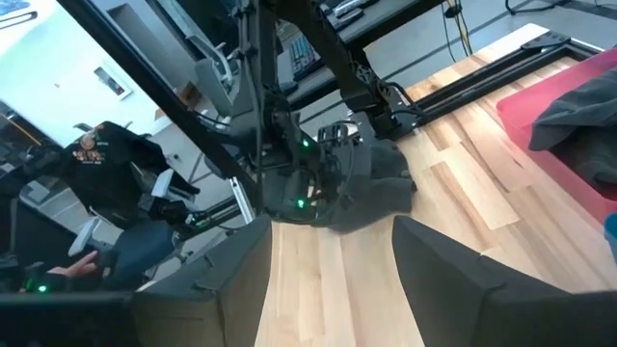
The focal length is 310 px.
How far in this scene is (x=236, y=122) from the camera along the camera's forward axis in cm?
39.4

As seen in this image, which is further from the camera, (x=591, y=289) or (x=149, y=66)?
(x=149, y=66)

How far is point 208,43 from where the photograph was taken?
402.5 cm

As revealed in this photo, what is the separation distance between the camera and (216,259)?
0.232 ft

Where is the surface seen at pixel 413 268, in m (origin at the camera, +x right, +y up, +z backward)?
(0.031, -0.027, -0.091)

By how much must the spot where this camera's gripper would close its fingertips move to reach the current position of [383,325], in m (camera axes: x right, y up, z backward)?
(0.098, -0.191, -0.326)

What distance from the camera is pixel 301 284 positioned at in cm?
56.3

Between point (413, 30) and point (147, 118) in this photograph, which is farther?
point (147, 118)

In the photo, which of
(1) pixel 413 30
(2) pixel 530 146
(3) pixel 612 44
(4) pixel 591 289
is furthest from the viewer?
(1) pixel 413 30

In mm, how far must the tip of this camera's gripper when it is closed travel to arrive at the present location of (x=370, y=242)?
459

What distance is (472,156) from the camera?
557 millimetres

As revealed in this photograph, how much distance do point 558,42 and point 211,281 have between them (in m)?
0.798

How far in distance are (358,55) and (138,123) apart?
199.93 inches

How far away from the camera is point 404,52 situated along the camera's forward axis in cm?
288.4

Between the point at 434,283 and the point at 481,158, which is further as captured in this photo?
the point at 481,158

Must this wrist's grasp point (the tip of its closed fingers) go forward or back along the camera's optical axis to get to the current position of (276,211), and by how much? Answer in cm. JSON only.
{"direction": "forward", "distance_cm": 29.3}

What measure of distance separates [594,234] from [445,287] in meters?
0.441

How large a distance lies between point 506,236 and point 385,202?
0.579 feet

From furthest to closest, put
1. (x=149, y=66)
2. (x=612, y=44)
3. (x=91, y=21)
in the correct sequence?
1. (x=612, y=44)
2. (x=149, y=66)
3. (x=91, y=21)

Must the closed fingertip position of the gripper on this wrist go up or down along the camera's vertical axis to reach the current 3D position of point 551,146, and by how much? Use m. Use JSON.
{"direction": "up", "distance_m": 0.057}

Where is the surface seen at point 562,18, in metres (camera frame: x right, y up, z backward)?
(1.699, 1.037, -2.046)

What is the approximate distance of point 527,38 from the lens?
68.7 centimetres

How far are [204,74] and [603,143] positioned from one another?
7.430 ft

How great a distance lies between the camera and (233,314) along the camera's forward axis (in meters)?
0.065

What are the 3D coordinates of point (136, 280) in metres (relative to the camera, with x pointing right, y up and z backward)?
(-0.914, -0.569, -1.675)

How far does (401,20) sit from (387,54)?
2.326 metres

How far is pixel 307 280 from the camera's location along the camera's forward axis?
22.19 inches
